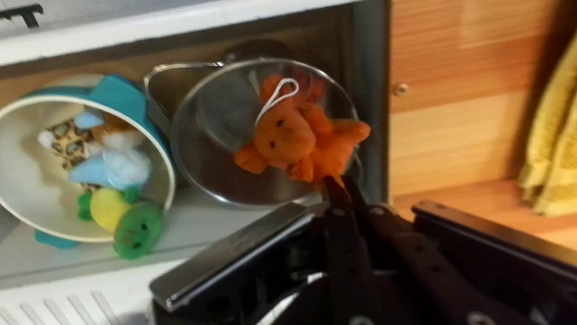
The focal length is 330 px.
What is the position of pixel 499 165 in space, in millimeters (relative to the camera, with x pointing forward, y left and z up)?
(208, -133, -2)

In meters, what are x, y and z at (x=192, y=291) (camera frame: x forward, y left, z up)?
(0.086, 0.025, -0.033)

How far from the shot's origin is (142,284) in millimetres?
246

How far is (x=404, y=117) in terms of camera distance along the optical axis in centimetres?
18.7

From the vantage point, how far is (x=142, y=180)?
25.3 centimetres

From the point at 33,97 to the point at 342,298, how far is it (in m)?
0.223

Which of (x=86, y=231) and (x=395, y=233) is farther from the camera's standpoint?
(x=86, y=231)

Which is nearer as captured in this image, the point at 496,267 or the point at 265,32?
the point at 496,267

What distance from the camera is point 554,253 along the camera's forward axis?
0.312 ft

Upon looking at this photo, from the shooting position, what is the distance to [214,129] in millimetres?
259

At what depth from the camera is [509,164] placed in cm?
20.8

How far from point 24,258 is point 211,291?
26.3 centimetres

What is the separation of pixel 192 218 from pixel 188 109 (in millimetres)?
99

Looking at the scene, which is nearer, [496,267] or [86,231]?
[496,267]

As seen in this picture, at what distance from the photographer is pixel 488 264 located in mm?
105

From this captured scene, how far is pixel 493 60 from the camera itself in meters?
0.174

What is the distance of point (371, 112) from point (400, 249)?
0.456ft
